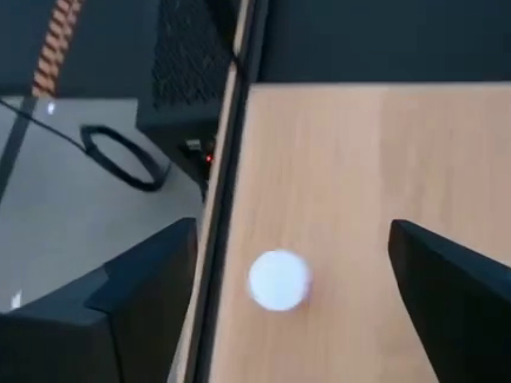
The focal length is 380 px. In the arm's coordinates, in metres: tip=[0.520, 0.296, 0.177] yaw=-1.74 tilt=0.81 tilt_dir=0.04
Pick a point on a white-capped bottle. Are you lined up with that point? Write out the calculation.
White-capped bottle: pixel (279, 279)
Going straight down, the gripper lands at: (322, 297)
Error right in the image ≈ -0.015 m
Error up in the image ≈ 0.000 m
Image right, in the arm's axes = (cos(yaw), sin(yaw)) = (cos(-1.74), sin(-1.74)) = (-0.168, -0.986)
Image up, in the arm's axes = (-sin(yaw), cos(yaw)) = (0.986, -0.168)
Move = error right × image right + error up × image up = -0.015 × (-0.168, -0.986) + 0.000 × (0.986, -0.168) = (0.003, 0.015) m
New position = tip + move = (0.520, 0.296) + (0.003, 0.015) = (0.523, 0.311) m
Distance to move = √(0.003² + 0.015²) = 0.015 m
Lined up (within 0.02 m)? 0.015 < 0.02, so yes
